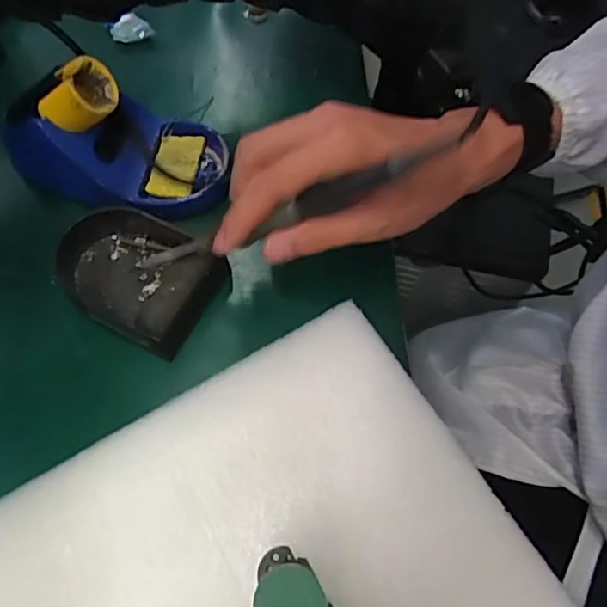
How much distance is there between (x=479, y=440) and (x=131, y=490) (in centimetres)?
28.8

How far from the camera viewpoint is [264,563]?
25.8 cm

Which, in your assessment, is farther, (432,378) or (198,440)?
(432,378)

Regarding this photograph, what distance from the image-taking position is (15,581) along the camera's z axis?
28.2 cm

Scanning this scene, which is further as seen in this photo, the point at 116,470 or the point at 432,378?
the point at 432,378

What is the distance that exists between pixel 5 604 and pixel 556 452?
0.382m

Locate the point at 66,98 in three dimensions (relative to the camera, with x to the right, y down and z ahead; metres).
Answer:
(-0.146, -0.126, 0.348)

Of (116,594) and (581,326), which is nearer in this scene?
(116,594)

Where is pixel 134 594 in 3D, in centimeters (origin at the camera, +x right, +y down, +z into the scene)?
(-8.2, 14.2, 27.6)

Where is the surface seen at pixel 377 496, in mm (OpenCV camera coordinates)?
(39, 101, 296)

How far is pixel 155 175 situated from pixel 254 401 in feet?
0.613

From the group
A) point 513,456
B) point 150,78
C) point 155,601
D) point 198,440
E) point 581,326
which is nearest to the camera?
point 155,601

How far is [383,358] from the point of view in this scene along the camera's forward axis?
0.329 meters

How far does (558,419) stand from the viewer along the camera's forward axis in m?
0.462

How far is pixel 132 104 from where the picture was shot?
1.354 feet

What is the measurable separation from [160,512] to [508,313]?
16.40 inches

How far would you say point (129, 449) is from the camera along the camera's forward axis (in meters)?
0.305

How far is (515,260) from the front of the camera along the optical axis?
0.679 m

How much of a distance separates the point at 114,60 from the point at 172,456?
14.22 inches

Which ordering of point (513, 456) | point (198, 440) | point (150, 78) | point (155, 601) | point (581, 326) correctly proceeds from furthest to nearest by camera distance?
point (150, 78), point (513, 456), point (581, 326), point (198, 440), point (155, 601)

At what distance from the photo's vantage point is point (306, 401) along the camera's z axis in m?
0.316

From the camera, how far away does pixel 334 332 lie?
335 mm

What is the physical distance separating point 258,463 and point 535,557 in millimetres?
147
